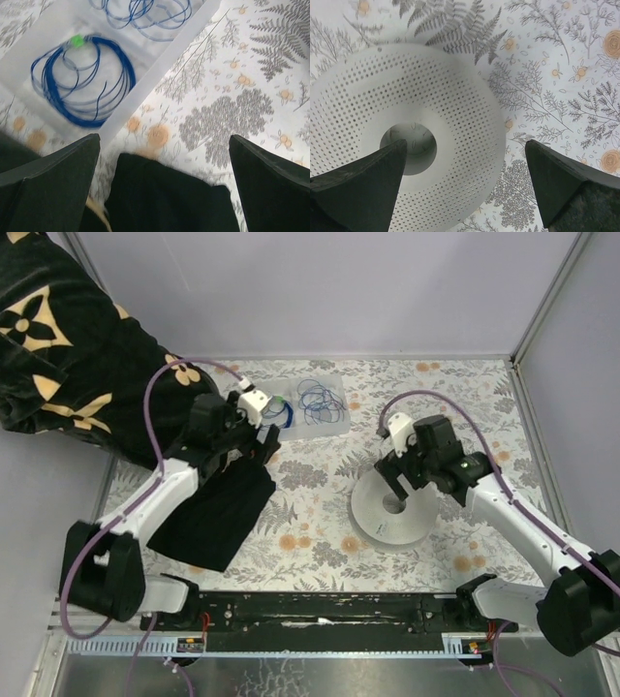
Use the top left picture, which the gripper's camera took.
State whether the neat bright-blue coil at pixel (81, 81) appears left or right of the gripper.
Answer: Left
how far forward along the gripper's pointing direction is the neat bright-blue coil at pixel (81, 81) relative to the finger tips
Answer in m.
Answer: 0.163 meters
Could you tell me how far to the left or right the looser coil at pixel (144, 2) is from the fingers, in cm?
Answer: Left: 3.7 centimeters
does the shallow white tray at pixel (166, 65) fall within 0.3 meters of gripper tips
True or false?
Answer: True
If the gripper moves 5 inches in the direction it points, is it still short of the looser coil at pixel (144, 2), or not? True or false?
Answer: True
